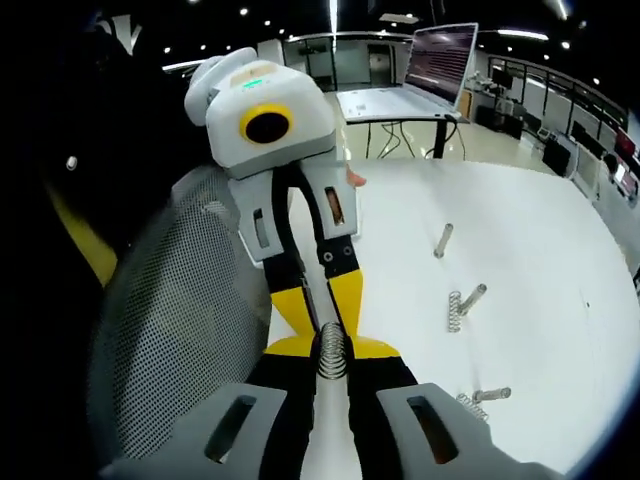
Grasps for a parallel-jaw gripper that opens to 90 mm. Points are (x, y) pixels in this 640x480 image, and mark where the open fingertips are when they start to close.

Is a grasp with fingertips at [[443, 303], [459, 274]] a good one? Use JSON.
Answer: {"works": false, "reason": "misses"}

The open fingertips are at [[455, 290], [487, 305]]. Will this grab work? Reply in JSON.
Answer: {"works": true}

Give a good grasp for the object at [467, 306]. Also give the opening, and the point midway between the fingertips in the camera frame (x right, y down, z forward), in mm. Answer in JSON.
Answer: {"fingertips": [[460, 293], [481, 308]], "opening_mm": 33, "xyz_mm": [168, 67, 202]}

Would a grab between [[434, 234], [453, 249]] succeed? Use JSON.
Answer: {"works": true}

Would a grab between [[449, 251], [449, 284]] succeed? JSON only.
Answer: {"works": false, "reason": "misses"}

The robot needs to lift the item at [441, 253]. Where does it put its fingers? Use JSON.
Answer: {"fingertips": [[436, 231], [451, 254]]}

